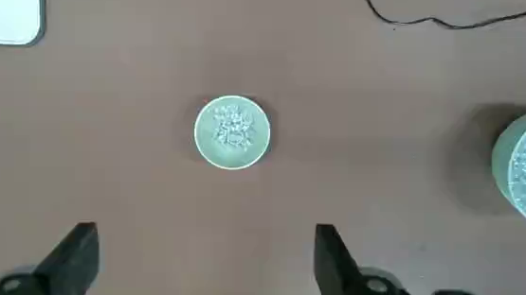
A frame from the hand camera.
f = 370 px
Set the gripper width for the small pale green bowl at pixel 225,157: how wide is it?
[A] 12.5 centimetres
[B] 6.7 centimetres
A
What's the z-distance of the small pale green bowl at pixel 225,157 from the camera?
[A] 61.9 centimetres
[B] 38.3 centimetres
A
